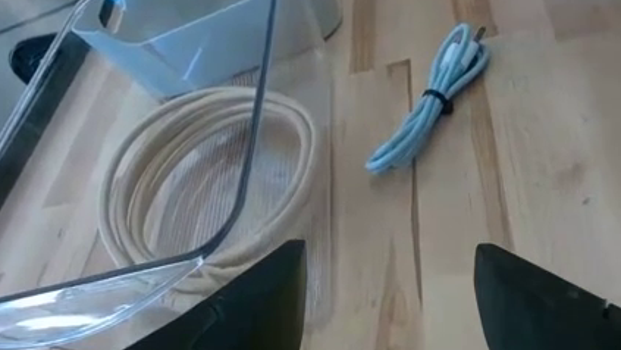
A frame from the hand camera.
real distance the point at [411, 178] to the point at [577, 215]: 3.3 in
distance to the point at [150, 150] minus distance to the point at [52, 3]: -109.3 in
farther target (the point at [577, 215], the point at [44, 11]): the point at [44, 11]
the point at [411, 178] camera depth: 9.9 in
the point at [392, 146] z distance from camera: 10.0 in
